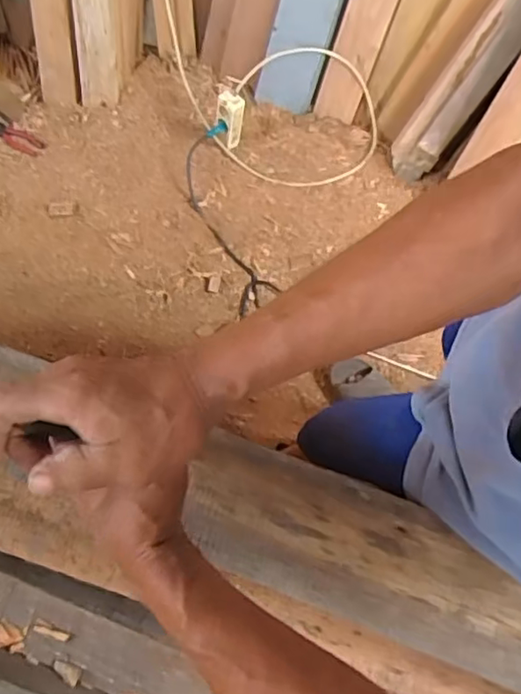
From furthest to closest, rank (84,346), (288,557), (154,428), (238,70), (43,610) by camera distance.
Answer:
1. (238,70)
2. (84,346)
3. (43,610)
4. (288,557)
5. (154,428)

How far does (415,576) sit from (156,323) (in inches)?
36.13

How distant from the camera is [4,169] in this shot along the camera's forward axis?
137.4 cm

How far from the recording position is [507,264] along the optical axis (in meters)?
0.335

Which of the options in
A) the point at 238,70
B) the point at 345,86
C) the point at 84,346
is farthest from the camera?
the point at 238,70

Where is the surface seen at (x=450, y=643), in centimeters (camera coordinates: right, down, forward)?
(15.3, 24.1, 50.0)

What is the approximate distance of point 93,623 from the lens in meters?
0.714

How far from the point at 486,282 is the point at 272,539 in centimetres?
29.6

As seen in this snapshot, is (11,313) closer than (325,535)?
No

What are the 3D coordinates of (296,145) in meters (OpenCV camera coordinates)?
(0.087, -0.506, 1.462)

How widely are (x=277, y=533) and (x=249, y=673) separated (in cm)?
18.0

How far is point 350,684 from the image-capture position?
0.357 meters

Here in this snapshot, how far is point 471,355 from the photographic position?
1.750 ft

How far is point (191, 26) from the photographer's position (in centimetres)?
146.3

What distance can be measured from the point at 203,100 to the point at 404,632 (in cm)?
139.9

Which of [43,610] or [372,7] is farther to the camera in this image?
[372,7]

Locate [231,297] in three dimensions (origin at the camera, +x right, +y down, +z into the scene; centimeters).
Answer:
(-6.9, -11.4, 133.7)

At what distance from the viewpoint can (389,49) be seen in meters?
1.368

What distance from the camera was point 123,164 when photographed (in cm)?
139.8

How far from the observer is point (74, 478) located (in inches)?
12.98

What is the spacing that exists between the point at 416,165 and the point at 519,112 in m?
0.278

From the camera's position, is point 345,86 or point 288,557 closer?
point 288,557

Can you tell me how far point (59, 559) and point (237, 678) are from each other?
302mm
